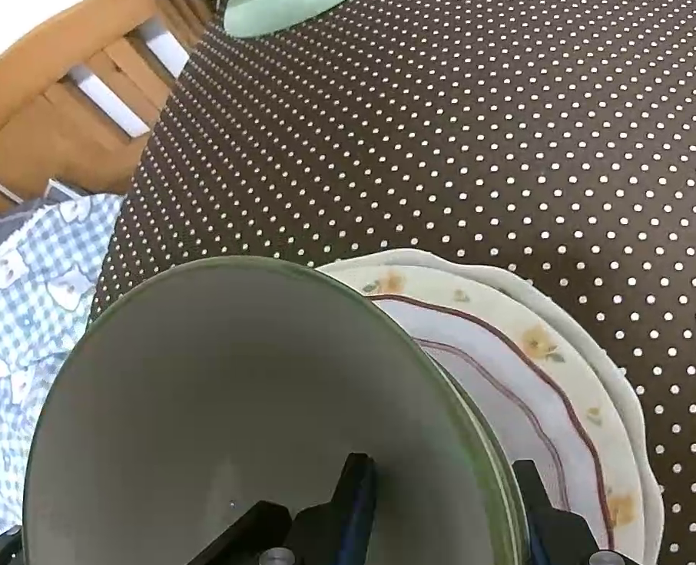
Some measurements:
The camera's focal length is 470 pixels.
Range to pixel (592,252)? (in millimeters) Leave out the unit.
=> 201
Give me the depth of pixel (473,159). (in millimeters) Leave out the unit.
=> 248
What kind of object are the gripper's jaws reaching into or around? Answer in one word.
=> Bowl
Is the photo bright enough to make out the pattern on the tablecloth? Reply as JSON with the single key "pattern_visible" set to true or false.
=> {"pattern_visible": true}
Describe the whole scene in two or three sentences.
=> A camera looks down past dark gripper jaws at a green-rimmed bowl and some scalloped plates with a floral border, all on a brown tablecloth with white dots. Part of a pale green item shows at the top edge. On the left there is a slatted wooden piece of furniture and a blue and white checked fabric.
please estimate depth for pixel (416,193)
(in millimeters) Leave out the unit.
=> 252
Depth reading at the green bowl located at (225,441)? (in millimeters) Leave out the unit.
=> 127
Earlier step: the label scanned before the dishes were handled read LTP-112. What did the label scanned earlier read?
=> The label read LTP-112.
